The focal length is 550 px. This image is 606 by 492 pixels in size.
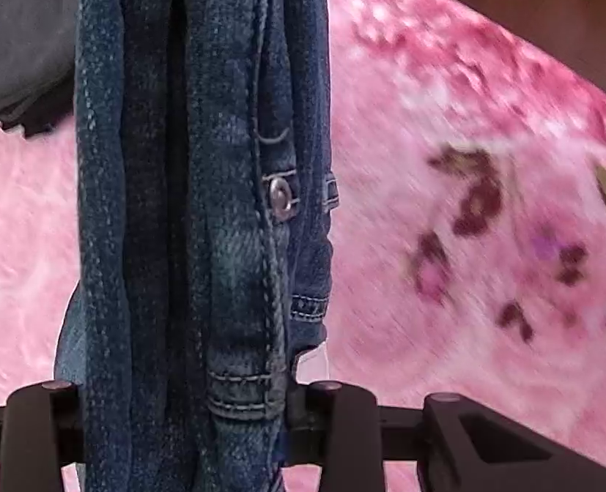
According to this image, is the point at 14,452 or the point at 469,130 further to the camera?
the point at 469,130

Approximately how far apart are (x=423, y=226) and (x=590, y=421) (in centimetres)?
18.0

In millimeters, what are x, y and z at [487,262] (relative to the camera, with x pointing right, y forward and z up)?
(126, 355, -11)

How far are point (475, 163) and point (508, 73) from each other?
6.9 centimetres

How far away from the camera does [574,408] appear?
32.1 cm

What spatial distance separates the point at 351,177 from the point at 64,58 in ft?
1.110

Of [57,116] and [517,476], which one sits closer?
[517,476]

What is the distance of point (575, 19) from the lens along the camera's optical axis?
0.813 m

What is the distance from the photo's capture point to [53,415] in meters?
0.091

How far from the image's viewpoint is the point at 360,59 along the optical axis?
0.406 meters

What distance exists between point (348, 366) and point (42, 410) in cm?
32.5

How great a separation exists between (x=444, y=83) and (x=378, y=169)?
0.262 ft

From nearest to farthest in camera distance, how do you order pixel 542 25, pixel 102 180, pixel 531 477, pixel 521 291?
pixel 531 477
pixel 102 180
pixel 521 291
pixel 542 25

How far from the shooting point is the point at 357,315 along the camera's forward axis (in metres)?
0.402

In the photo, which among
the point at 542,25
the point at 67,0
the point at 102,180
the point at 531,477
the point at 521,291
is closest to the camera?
the point at 531,477

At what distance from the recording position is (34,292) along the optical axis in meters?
0.601

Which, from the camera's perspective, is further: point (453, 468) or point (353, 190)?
point (353, 190)

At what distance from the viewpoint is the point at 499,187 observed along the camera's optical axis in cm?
35.0

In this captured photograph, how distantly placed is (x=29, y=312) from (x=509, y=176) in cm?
54.9

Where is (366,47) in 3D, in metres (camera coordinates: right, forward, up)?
(0.054, 0.405, 0.153)

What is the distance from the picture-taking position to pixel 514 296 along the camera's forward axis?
346mm

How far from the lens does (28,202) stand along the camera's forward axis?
0.630 m

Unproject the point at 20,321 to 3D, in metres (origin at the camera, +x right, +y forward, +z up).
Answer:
(-0.348, 0.610, -0.097)
